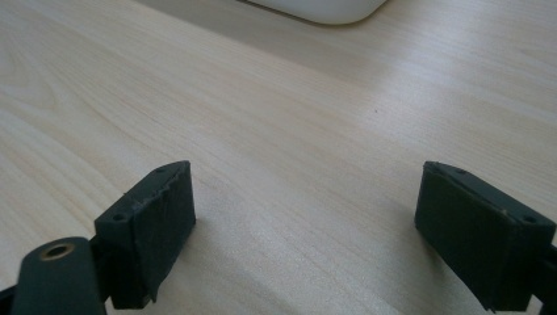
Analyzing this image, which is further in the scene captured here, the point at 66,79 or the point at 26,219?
the point at 66,79

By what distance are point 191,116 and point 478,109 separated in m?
0.141

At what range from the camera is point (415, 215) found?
100 mm

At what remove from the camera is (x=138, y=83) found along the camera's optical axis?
0.503ft

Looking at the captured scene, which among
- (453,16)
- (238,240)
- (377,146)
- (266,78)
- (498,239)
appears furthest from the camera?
(453,16)

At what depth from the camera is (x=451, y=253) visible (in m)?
0.074

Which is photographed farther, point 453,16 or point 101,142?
point 453,16

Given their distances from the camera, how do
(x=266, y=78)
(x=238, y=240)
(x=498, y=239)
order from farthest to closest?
(x=266, y=78), (x=238, y=240), (x=498, y=239)

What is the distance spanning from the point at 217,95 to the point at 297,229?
83mm

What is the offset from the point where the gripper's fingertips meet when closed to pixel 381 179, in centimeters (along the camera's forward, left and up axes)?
(0.1, -3.2, -0.2)

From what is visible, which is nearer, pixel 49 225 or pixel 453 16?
pixel 49 225

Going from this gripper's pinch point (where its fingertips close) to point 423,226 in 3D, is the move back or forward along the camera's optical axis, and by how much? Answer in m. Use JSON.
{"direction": "back", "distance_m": 0.020}

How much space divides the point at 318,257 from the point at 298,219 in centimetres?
1.5

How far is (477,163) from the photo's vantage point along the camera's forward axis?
11.8 centimetres

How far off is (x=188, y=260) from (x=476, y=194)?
0.276 feet

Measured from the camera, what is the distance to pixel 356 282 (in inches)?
3.49

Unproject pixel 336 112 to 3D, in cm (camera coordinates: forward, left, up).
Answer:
(13.8, -2.9, 2.2)

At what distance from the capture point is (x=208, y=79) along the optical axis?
15.5 centimetres

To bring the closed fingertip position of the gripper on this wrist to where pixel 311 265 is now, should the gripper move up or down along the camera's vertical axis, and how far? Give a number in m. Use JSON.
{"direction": "down", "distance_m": 0.029}

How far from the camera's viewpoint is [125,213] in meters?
0.056

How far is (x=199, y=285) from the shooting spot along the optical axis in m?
0.088

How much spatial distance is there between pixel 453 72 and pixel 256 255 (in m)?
0.146

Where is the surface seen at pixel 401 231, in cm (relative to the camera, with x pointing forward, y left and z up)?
(9.9, -4.3, -2.6)

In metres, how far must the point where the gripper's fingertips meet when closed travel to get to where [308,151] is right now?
0.014

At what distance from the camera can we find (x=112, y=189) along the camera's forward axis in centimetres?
11.3

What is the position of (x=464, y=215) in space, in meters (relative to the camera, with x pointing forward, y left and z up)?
(0.070, -0.046, -0.014)

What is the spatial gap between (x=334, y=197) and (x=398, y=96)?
0.072 metres
